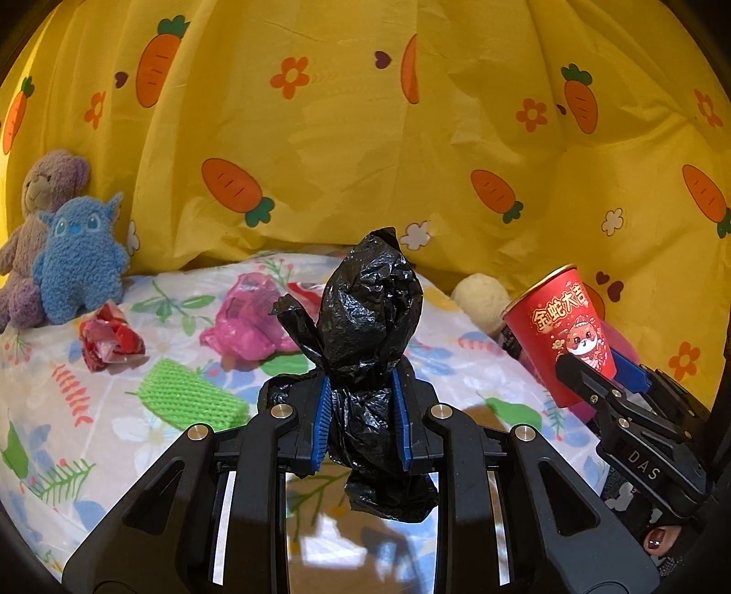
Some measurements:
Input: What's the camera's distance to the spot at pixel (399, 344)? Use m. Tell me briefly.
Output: 0.099 metres from the camera.
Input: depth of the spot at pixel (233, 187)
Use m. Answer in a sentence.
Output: Its depth is about 0.442 metres.
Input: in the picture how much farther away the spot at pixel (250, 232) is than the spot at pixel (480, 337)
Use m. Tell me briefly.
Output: Roughly 0.073 metres.
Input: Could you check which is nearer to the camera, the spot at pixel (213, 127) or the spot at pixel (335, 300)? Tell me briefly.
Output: The spot at pixel (335, 300), it seems.
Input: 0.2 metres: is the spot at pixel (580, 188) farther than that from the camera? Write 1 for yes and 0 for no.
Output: 1
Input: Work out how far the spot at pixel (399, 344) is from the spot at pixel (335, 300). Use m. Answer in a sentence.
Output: That's roughly 0.028 metres.
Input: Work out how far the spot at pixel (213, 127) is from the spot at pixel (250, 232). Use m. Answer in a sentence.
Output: I'd say 0.214 metres.
